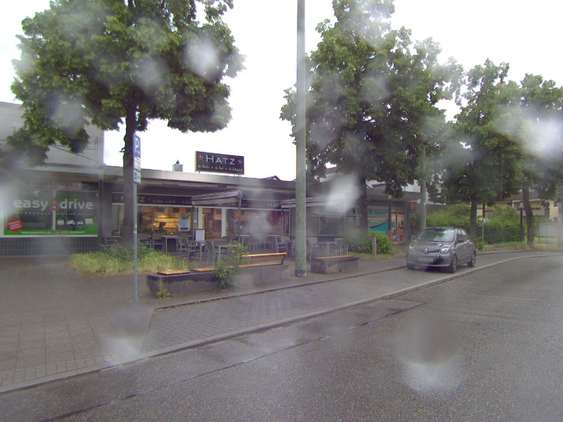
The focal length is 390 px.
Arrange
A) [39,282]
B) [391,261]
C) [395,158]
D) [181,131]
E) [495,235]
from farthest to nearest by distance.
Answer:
[495,235], [395,158], [181,131], [391,261], [39,282]

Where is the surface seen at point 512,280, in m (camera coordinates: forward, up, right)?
(10.98, -1.90, 6.54)

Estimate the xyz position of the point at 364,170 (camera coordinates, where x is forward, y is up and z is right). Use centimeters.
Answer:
(1939, 192, 414)

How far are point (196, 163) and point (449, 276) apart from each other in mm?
13177

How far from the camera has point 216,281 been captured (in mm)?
9034

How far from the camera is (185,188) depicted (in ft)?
67.9

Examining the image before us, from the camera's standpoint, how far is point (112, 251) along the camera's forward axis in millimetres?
13506

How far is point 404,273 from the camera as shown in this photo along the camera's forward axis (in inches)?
471

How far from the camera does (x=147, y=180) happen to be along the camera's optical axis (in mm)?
19077

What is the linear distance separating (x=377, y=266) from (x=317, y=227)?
40.3ft

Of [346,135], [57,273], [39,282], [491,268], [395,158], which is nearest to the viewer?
[39,282]

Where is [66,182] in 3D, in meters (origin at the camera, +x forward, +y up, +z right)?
(17.68, 1.26, -9.89)

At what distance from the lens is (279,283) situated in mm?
9818

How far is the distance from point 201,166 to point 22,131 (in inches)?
344

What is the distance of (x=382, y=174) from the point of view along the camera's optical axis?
1959 cm

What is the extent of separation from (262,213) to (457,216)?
734 inches

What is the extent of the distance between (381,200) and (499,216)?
15397 millimetres

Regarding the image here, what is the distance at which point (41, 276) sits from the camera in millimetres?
10051

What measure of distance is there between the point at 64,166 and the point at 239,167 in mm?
8460

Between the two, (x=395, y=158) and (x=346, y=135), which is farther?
(x=395, y=158)

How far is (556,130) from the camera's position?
27.5 metres

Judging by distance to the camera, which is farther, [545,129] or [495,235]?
[495,235]

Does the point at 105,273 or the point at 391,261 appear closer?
the point at 105,273
